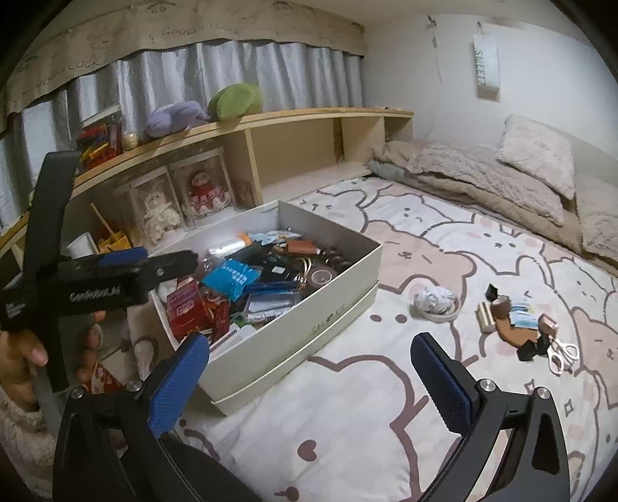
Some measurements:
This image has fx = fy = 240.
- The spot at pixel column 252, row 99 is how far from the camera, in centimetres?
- 47 centimetres
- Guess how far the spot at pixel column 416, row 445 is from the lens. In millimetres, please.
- 197 millimetres
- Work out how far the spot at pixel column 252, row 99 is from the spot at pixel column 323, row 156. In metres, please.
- 0.66 metres
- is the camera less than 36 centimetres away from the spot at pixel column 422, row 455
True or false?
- True
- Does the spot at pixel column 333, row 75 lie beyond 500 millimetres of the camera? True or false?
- True
